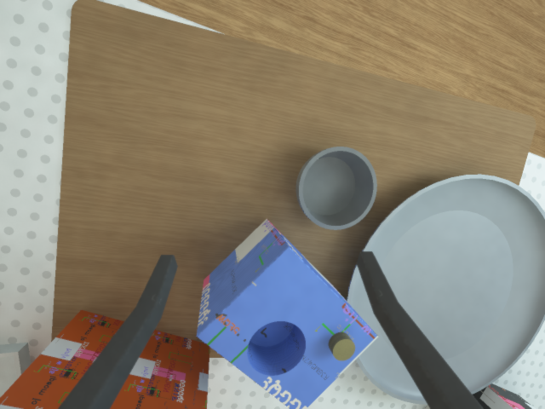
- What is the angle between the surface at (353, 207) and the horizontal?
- 75°.
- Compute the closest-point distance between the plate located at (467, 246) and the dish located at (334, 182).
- 21 mm.
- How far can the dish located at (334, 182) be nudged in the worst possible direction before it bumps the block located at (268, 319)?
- 26 mm.
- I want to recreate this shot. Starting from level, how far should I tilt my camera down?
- 76°.
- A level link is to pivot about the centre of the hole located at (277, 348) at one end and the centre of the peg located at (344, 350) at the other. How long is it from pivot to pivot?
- 43 mm.
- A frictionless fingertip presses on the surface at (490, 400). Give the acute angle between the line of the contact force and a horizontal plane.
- 0°.
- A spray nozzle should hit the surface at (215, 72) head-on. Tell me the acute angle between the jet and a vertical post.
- 0°.
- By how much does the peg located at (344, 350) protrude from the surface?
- 7 mm.
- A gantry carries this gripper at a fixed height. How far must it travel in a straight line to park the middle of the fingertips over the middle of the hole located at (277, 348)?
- 74 mm.
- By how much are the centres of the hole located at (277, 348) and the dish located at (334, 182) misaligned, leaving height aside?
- 116 mm.
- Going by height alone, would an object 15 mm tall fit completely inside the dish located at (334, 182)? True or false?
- True.
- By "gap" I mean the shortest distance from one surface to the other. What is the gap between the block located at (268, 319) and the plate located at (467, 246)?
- 7 mm.
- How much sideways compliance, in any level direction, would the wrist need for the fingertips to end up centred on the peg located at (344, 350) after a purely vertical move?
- 93 mm.
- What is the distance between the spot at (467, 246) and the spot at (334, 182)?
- 169 mm.
